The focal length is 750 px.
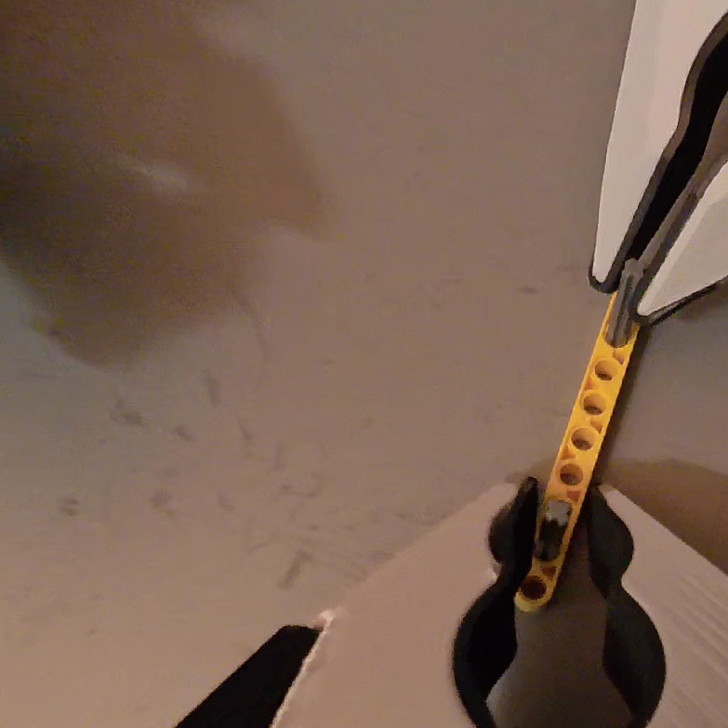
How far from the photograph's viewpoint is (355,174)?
191 mm

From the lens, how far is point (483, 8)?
0.209 m

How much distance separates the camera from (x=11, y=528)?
16.2cm

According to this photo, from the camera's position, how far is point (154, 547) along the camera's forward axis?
15.6 centimetres

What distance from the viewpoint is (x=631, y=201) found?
0.441 ft

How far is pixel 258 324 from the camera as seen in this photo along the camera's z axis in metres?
0.176

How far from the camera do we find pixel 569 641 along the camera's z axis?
0.441 ft
